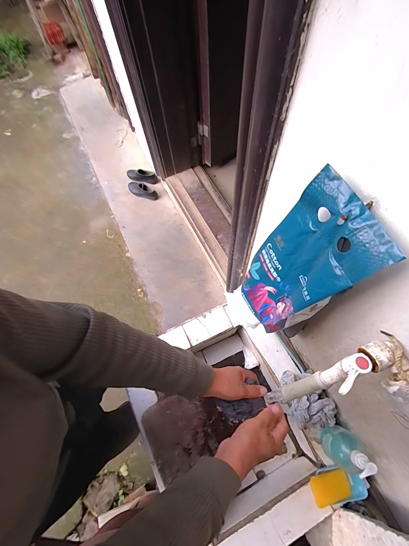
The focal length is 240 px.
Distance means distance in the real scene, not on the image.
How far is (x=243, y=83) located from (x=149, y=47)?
1.134 metres

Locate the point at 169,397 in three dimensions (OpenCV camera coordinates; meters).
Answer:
(-0.101, 0.363, 0.685)

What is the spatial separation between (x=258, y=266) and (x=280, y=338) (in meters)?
0.383

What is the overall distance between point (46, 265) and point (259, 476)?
5.236 feet

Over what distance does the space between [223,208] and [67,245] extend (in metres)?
1.083

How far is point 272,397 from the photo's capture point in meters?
0.487

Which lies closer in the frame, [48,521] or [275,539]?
[48,521]

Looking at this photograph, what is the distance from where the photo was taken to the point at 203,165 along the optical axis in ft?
5.299

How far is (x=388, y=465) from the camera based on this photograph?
515 mm

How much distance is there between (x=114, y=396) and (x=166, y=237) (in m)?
0.939

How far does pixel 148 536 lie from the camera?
11.45 inches

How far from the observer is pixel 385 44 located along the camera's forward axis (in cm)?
21.0

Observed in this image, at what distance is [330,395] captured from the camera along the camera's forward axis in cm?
63.7

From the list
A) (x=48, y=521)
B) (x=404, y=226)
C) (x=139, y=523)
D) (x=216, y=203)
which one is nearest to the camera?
(x=404, y=226)

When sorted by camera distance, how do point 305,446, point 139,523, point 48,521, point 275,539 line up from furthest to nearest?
point 305,446, point 275,539, point 48,521, point 139,523

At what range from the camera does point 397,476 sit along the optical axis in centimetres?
50.7

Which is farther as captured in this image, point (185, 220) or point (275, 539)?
point (185, 220)

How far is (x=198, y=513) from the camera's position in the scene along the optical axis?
11.92 inches

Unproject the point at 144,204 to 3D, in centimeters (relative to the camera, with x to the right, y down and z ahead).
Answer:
(-41.6, -47.8, 164.3)

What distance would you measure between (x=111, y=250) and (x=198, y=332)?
1067mm

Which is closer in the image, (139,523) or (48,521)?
(139,523)

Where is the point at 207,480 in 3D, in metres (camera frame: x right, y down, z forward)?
(0.005, 0.295, 0.335)

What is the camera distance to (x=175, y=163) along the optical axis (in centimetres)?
149.7
